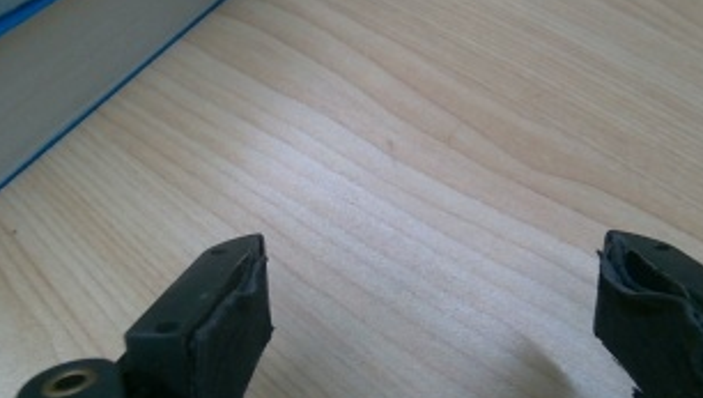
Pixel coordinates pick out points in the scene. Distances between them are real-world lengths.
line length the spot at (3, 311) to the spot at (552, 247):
131 millimeters
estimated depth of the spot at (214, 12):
180 millimeters
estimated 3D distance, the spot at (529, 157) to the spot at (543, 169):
5 millimeters
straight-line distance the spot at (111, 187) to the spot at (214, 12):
76 millimeters
